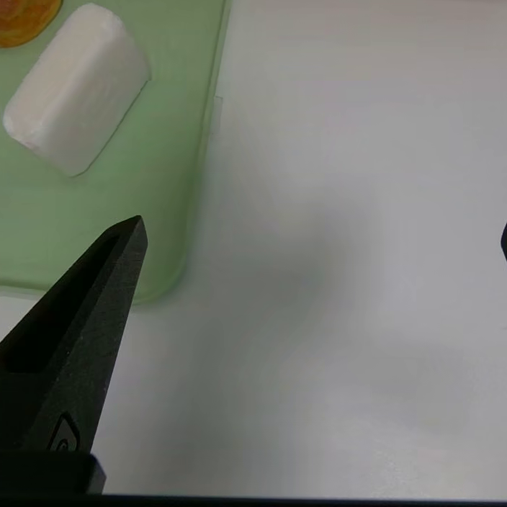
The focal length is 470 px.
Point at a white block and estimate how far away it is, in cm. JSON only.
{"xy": [88, 75], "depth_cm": 24.5}
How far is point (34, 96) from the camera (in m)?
0.236
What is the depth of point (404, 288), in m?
0.272
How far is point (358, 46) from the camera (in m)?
0.303
